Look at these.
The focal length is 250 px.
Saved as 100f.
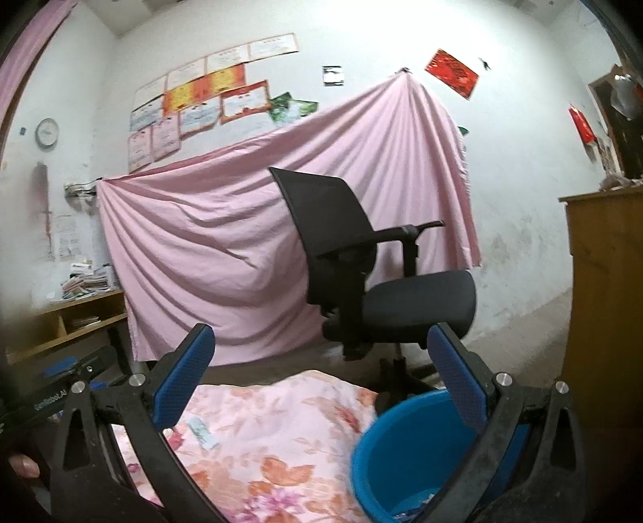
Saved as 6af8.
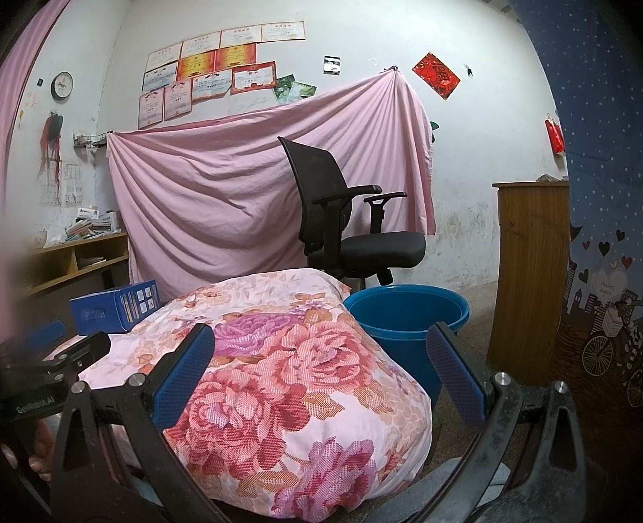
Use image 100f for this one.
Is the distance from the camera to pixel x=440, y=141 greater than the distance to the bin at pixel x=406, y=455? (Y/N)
Y
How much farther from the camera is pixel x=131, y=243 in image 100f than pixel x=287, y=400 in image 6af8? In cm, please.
84.0
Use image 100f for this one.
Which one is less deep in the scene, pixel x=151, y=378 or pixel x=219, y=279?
pixel x=151, y=378
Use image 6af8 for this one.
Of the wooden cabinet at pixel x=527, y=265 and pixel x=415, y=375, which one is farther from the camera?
wooden cabinet at pixel x=527, y=265
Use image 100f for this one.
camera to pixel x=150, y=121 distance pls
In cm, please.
108.4
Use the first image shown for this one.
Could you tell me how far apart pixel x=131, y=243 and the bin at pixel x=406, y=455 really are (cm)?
139.0
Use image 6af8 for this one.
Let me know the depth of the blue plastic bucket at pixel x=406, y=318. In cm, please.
59.2
